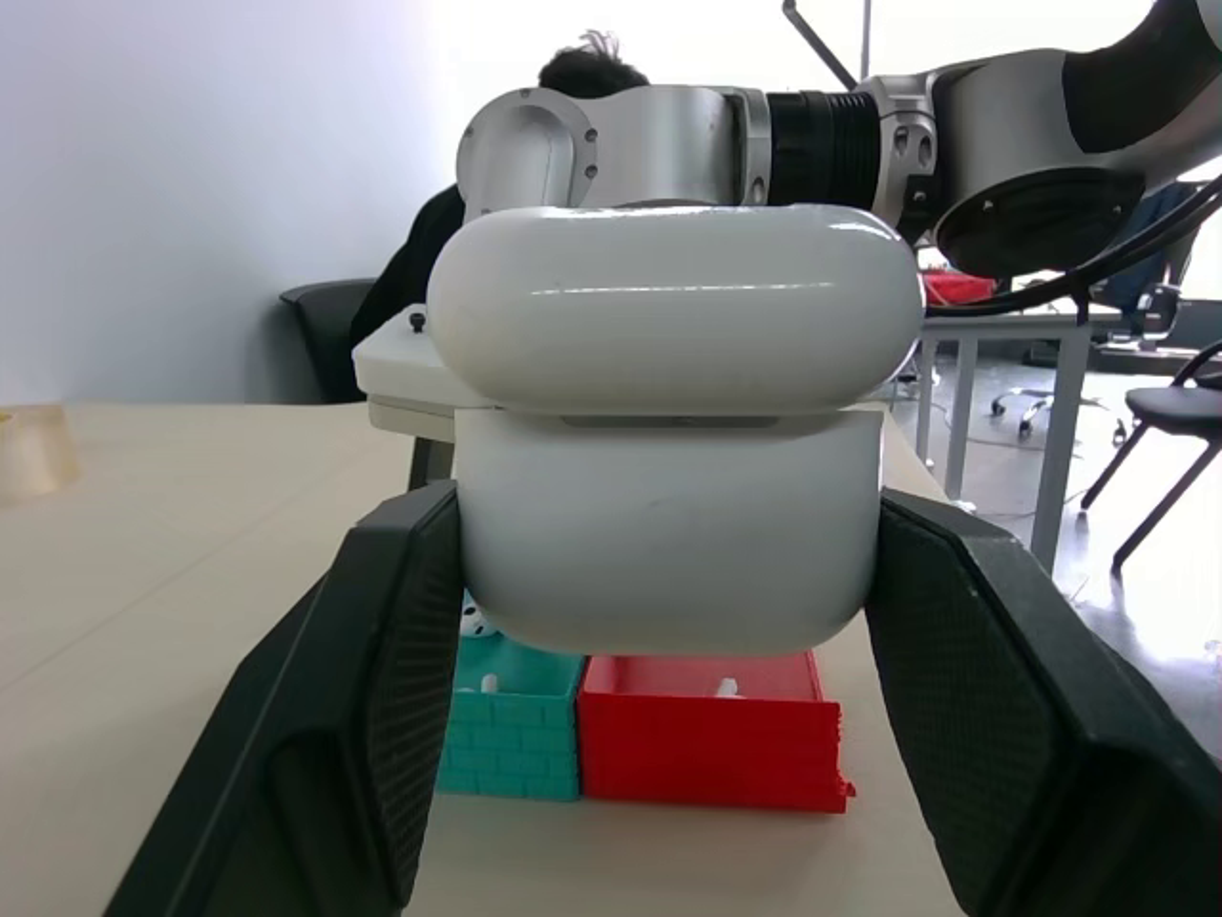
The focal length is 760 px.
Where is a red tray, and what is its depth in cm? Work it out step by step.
Position in the image: (659, 740)
Edge pixels: (579, 733), (839, 733)
Size in the image = 839 - 579 = 260 px
True size ≈ 7.3 cm
Distance from the camera = focal length * true size / size in the image = 760 * 7.3 / 260 = 21.3 cm
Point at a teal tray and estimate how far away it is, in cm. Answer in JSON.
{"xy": [510, 740], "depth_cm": 22.6}
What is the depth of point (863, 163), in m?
0.272
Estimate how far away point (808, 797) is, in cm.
21.4
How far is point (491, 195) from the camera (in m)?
0.256
